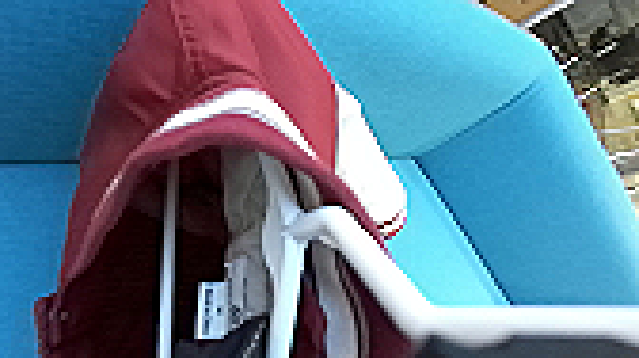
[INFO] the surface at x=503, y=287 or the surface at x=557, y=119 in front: the surface at x=557, y=119
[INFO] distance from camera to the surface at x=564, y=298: 79.0 cm
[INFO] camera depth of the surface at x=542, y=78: 66.9 cm
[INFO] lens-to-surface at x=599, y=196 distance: 69.5 cm
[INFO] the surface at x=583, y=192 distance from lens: 70.0 cm
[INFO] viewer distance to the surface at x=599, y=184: 69.2 cm
